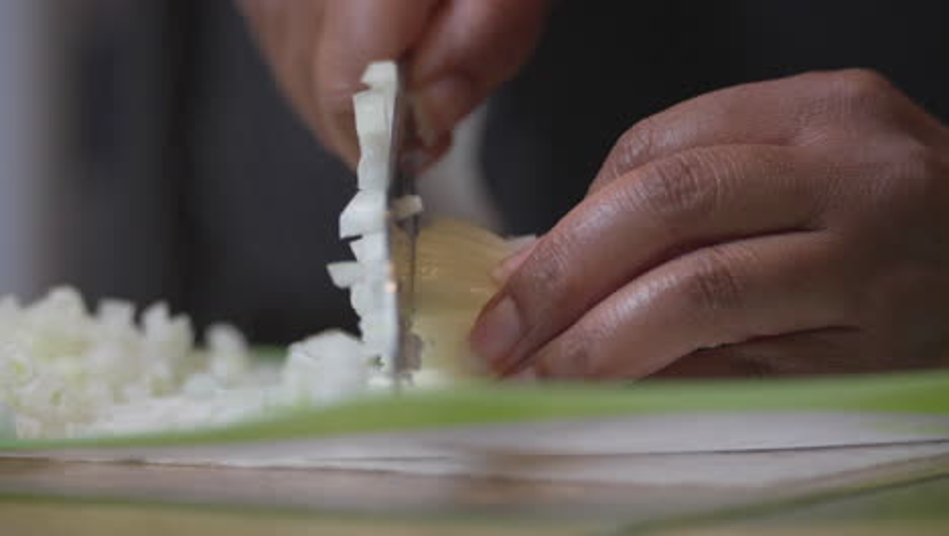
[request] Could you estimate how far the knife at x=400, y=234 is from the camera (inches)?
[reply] approximately 13.0 in
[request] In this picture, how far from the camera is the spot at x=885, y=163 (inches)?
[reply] approximately 13.6 in
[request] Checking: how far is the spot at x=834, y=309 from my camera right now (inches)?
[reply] approximately 13.3 in
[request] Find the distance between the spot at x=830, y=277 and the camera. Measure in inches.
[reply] approximately 13.3 in
